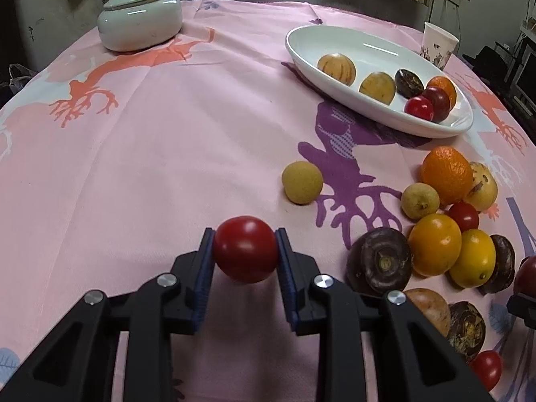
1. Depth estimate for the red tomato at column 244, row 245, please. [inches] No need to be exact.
4in
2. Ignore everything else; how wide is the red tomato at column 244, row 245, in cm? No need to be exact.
3cm
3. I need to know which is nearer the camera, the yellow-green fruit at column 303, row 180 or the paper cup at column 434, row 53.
the yellow-green fruit
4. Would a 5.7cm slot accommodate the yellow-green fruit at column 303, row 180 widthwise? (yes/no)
yes
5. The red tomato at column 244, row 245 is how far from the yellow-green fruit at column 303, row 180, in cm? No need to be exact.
6cm
